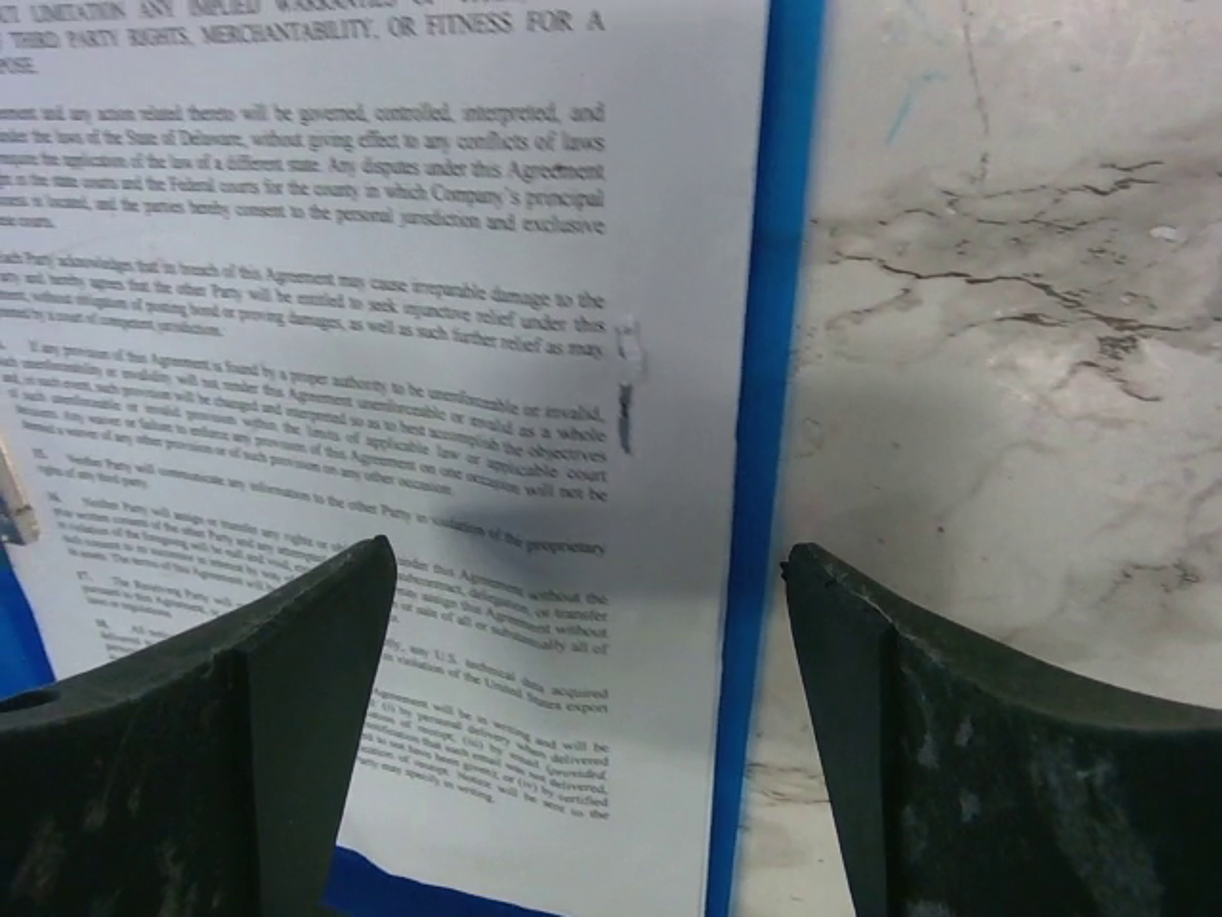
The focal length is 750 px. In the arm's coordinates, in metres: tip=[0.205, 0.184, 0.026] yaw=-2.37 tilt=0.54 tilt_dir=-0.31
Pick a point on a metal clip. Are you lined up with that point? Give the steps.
Metal clip: pixel (20, 526)
Spot straight below the gripper: (608, 530)
Error right in the picture ~ -0.173 m
Error up in the picture ~ -0.019 m
Picture right, in the arm's axes = (cos(yaw), sin(yaw)) = (cos(-2.37), sin(-2.37)) = (-0.717, -0.697)
Picture up, in the arm's axes = (-sin(yaw), cos(yaw)) = (0.697, -0.717)
Move = error right * picture right + error up * picture up = -0.173 * (-0.717, -0.697) + (-0.019) * (0.697, -0.717) = (0.111, 0.134) m
New position = tip + move = (0.205, 0.184) + (0.111, 0.134) = (0.316, 0.318) m
Length of the move = sqrt(0.111**2 + 0.134**2) = 0.174 m
Lined up (within 0.02 m)? 0.174 >= 0.02, so no
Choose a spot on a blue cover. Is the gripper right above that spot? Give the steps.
Blue cover: pixel (363, 889)
Spot straight below the gripper: (608, 530)
Error right in the picture ~ -0.084 m
Error up in the picture ~ -0.138 m
Picture right, in the arm's axes = (cos(yaw), sin(yaw)) = (cos(-2.37), sin(-2.37)) = (-0.717, -0.697)
Picture up, in the arm's axes = (-sin(yaw), cos(yaw)) = (0.697, -0.717)
Move = error right * picture right + error up * picture up = -0.084 * (-0.717, -0.697) + (-0.138) * (0.697, -0.717) = (-0.036, 0.157) m
New position = tip + move = (0.205, 0.184) + (-0.036, 0.157) = (0.169, 0.341) m
Length of the move = sqrt((-0.036)**2 + 0.157**2) = 0.161 m
Lined up (within 0.02 m)? 0.161 >= 0.02, so no
